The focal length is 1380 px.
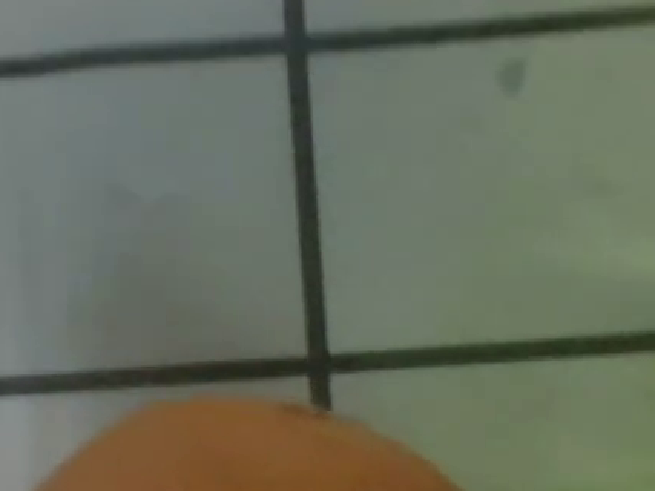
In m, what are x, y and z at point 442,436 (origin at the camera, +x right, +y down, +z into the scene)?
(0.014, 0.023, 0.171)

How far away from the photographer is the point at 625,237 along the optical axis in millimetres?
177

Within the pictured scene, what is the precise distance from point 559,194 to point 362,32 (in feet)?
0.103

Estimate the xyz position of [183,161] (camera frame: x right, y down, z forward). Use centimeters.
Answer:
(-1.8, -1.0, 17.3)

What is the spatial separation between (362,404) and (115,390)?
3.0 centimetres

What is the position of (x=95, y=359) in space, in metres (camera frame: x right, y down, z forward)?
(-0.028, 0.014, 0.168)

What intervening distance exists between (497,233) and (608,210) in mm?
14

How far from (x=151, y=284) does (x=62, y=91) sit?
0.088 feet

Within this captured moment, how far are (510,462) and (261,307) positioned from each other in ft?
0.116

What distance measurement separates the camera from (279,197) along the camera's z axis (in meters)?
0.173

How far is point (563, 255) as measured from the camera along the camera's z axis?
0.176 metres

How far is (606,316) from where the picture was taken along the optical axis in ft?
0.575

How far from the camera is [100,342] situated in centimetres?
16.8

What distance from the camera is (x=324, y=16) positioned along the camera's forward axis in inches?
6.99

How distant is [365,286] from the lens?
0.173 meters

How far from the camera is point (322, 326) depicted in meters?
0.171

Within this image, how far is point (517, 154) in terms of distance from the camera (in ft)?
0.581

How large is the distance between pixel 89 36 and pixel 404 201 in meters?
0.044
